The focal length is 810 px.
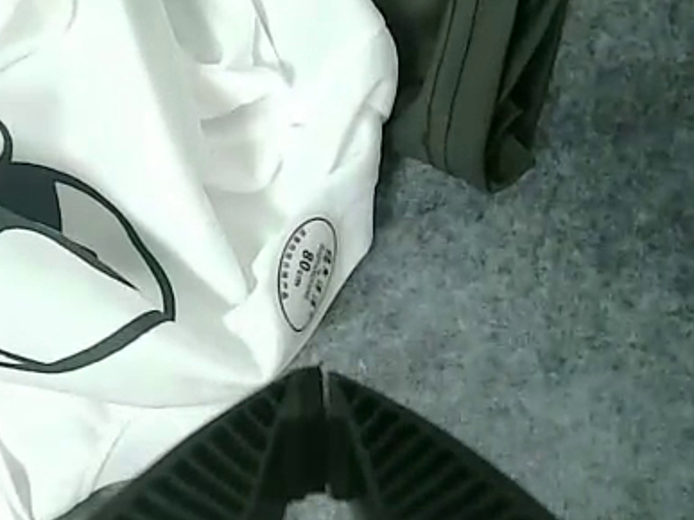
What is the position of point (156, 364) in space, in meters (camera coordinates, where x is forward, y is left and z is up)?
(0.209, 0.049, -0.027)

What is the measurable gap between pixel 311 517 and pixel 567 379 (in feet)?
0.313

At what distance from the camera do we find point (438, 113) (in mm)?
232

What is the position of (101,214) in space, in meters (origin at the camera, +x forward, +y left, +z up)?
(0.237, 0.071, 0.013)

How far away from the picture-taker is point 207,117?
0.766 feet

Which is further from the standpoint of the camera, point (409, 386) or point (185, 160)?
point (409, 386)

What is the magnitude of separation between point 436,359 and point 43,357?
0.393 ft

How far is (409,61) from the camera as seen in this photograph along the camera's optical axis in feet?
0.835

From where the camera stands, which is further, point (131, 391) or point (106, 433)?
point (106, 433)

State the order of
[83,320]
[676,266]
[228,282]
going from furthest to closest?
[676,266]
[228,282]
[83,320]

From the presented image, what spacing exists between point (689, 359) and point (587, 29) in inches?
4.31

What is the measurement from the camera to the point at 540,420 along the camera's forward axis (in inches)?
10.19

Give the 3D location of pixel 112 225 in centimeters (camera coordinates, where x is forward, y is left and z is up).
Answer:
(23.8, 6.8, 1.0)

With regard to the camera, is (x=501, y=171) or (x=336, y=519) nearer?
(x=501, y=171)

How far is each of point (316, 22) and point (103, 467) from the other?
0.149m

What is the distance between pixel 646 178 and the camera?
25.4 centimetres

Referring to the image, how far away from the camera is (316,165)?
9.34 inches

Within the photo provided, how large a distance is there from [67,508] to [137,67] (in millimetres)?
138

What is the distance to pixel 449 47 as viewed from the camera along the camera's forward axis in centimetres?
22.9

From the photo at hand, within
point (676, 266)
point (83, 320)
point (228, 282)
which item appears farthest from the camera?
point (676, 266)

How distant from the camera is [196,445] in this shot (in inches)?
4.39

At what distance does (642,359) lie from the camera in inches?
10.04

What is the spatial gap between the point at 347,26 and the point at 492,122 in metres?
0.051
